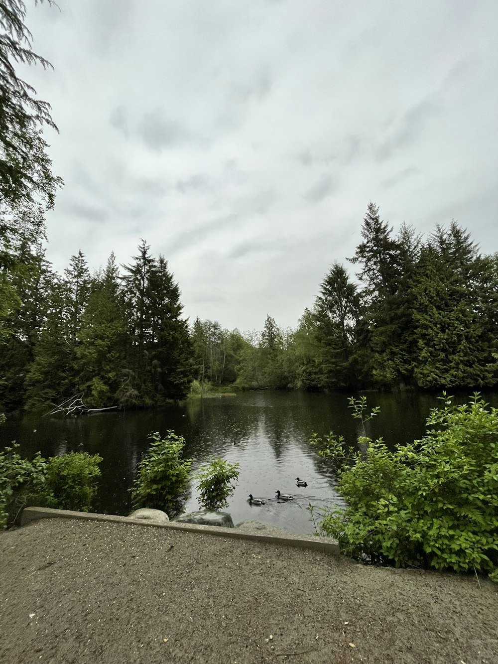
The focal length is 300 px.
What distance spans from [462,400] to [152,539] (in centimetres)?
2194

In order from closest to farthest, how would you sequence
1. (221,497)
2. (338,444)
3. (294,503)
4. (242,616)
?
(242,616) → (338,444) → (221,497) → (294,503)

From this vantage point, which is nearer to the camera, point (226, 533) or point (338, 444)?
point (226, 533)

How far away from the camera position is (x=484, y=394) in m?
21.3

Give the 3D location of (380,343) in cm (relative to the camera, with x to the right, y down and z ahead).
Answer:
(1246, 109, 2841)

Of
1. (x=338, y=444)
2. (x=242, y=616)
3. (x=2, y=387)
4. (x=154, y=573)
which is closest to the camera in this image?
(x=242, y=616)

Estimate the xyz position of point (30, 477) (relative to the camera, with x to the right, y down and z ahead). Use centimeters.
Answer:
(-327, 217, 447)

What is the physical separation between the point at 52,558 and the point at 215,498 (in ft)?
9.51

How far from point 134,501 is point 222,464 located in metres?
2.83

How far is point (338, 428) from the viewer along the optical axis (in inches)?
533

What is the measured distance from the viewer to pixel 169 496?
18.4 ft

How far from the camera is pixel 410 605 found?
7.36ft

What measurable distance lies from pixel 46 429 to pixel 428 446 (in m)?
20.9

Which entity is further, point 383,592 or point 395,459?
point 395,459

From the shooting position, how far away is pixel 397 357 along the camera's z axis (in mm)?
27594

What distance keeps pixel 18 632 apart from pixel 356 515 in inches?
122

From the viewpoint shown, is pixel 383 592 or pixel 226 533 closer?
pixel 383 592

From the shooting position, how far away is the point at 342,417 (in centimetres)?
1658

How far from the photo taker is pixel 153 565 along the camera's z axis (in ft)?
9.66

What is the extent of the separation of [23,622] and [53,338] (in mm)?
30514

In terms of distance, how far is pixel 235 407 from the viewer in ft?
89.5

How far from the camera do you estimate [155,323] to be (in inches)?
1200

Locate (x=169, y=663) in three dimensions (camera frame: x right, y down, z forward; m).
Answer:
(-0.49, 2.04, 1.85)
